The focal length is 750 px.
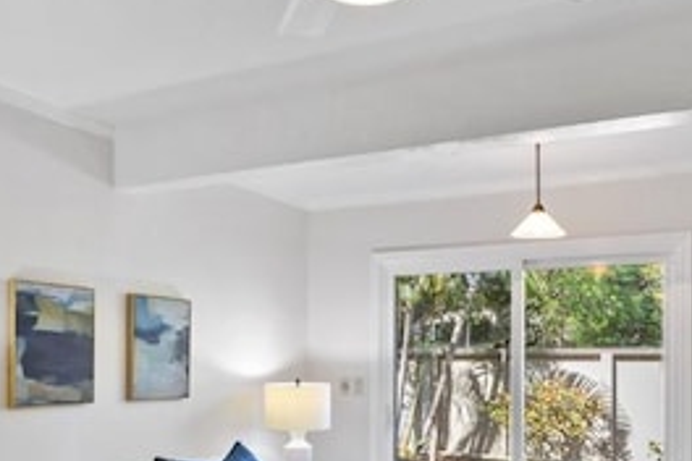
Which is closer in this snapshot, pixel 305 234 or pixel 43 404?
pixel 43 404

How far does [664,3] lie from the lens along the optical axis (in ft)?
7.86

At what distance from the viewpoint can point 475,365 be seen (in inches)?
180

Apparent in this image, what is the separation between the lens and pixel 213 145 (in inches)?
133

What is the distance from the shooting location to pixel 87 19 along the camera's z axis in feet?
8.49

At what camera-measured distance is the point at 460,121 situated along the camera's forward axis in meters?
2.81

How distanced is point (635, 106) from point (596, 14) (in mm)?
317

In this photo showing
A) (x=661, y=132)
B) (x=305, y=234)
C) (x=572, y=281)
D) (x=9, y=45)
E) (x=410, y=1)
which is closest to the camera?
(x=410, y=1)

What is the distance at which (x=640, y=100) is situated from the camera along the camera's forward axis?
8.26ft

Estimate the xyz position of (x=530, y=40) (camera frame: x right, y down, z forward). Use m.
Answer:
(0.63, -0.62, 2.64)

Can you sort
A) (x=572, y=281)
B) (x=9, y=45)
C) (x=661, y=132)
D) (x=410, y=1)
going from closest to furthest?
(x=410, y=1), (x=9, y=45), (x=661, y=132), (x=572, y=281)

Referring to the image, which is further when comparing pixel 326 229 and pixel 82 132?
pixel 326 229

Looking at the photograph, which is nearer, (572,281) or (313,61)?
(313,61)

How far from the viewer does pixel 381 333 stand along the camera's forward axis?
192 inches

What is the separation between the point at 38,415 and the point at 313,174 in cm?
191

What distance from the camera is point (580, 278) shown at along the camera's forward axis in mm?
4346

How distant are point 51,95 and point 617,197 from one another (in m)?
2.92

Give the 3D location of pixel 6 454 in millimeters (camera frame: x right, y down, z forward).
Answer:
(-1379, 918, 2967)

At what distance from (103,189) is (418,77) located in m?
1.60

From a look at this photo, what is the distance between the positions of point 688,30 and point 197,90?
5.99 ft

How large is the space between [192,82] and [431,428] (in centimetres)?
268

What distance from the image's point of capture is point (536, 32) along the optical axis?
8.47ft

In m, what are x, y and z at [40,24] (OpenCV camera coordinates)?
(-1.00, -0.65, 2.64)
